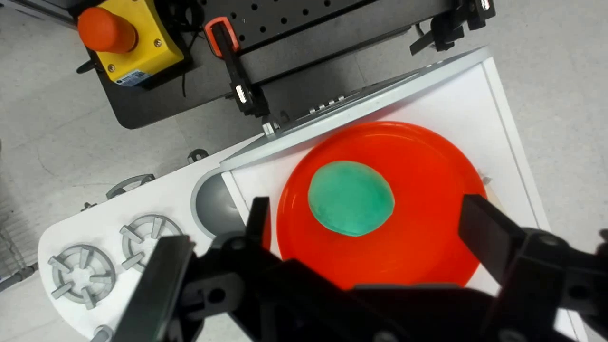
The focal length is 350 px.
How wide does the green plush toy @ (351, 198) measure?
a) 0.067 meters
b) 0.039 meters

a

Pick the nearer of the green plush toy @ (351, 198) and the orange plate @ (412, 252).
a) the orange plate
b) the green plush toy

b

